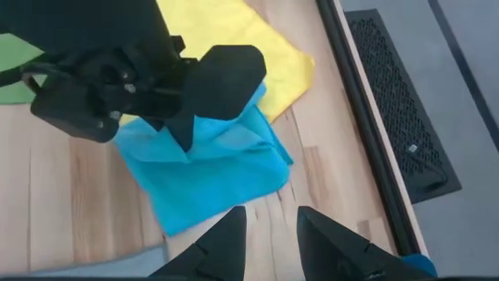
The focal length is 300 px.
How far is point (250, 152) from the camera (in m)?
0.39
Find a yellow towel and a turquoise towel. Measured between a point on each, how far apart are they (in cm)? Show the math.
Yellow towel: pixel (212, 22), depth ≈ 46.3 cm
Turquoise towel: pixel (198, 182), depth ≈ 37.5 cm
Difference across the image ≈ 24.6 cm
Depth difference = 46.3 - 37.5 = 8.8 cm
Total distance = √(difference across the image² + depth difference²) = √(24.6² + 8.8²) = 26.1 cm
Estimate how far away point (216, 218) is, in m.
0.37
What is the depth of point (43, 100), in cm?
18.4
